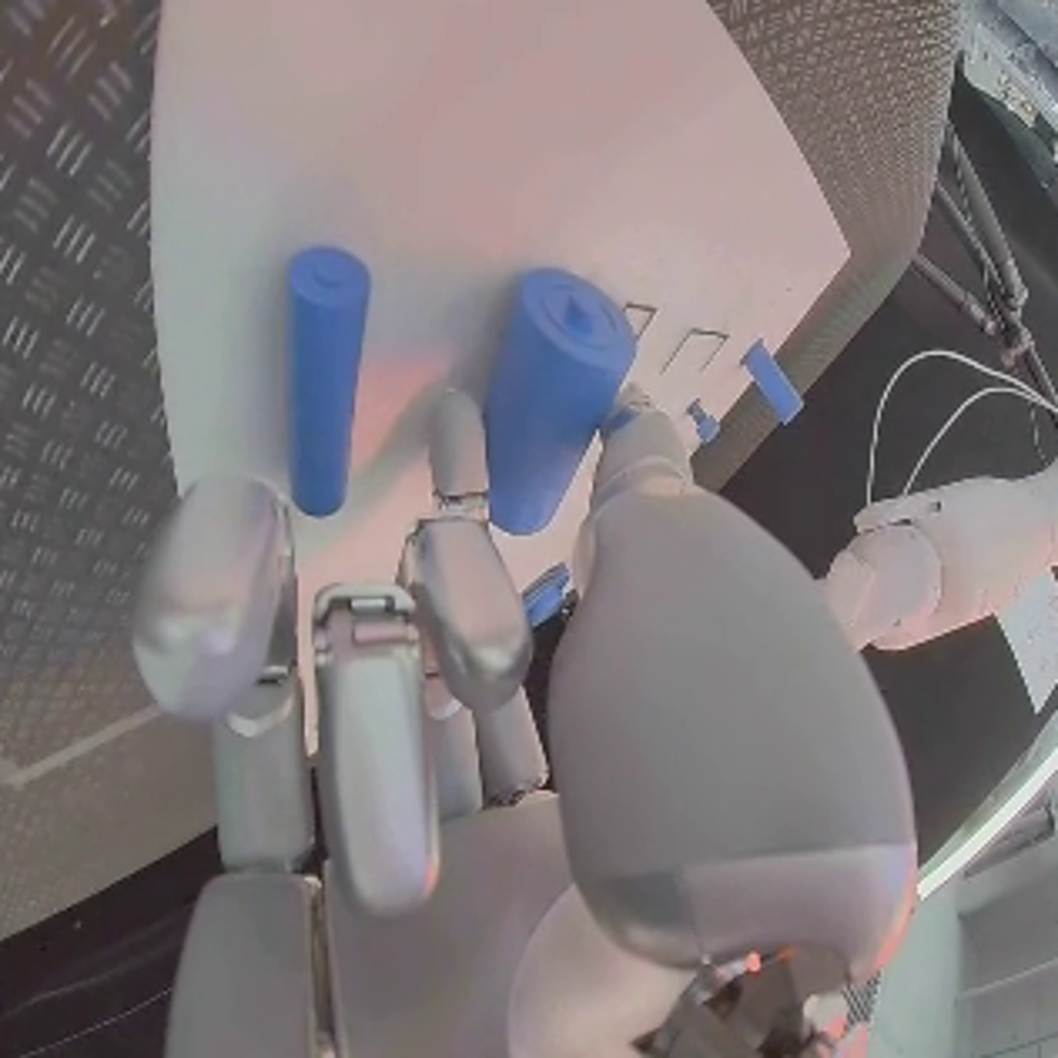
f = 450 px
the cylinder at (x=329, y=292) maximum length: 5 centimetres
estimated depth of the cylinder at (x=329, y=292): 6 centimetres
